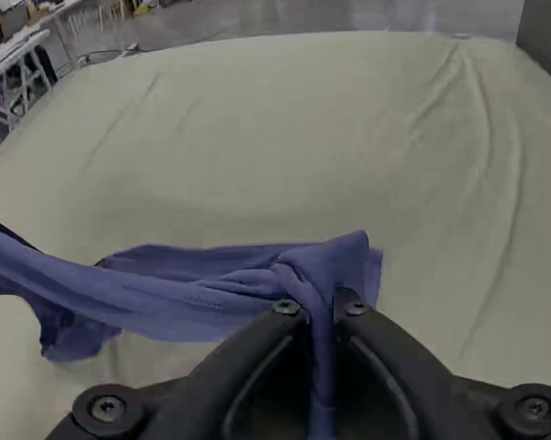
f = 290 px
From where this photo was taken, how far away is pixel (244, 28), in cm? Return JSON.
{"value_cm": 224.2}
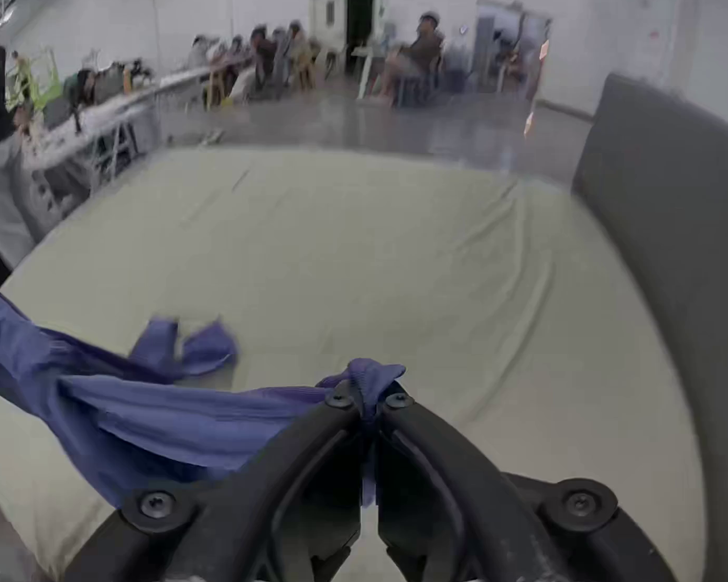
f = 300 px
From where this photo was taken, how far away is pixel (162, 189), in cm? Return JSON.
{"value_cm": 90.0}
